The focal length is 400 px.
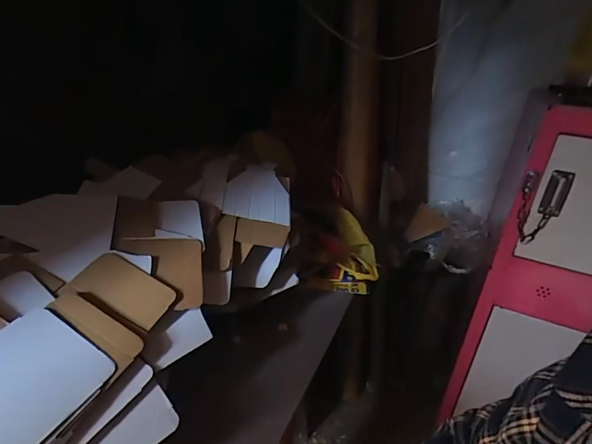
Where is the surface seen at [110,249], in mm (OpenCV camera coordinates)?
(-232, 34, 488)

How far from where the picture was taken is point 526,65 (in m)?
1.339

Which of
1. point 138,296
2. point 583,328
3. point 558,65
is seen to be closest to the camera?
point 138,296

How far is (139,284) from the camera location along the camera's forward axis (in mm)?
459

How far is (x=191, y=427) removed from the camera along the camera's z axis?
435 mm

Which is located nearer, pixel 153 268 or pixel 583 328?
pixel 153 268

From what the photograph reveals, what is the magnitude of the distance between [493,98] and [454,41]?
314 millimetres

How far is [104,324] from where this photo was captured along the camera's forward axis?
41.1cm

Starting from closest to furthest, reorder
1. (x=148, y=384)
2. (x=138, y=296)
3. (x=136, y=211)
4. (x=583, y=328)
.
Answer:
(x=148, y=384)
(x=138, y=296)
(x=136, y=211)
(x=583, y=328)

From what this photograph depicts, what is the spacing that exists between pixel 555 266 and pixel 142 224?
79.5 centimetres

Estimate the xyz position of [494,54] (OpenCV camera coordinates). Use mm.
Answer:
(632, -534, 1302)

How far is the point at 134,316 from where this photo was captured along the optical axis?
0.435 metres

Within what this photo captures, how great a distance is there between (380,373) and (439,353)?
7.62 inches

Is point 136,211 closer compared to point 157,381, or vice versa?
point 157,381

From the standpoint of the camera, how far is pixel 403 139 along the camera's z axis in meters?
1.372

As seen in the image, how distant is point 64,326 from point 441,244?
3.312 ft

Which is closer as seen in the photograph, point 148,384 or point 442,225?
point 148,384

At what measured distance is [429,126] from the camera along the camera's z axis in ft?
4.647

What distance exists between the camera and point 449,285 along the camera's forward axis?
1155 millimetres

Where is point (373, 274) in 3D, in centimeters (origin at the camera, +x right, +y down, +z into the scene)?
(15.6, 10.7, 80.4)

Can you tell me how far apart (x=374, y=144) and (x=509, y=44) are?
0.522 meters

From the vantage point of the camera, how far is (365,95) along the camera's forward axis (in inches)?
43.95

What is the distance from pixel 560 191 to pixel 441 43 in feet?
2.012
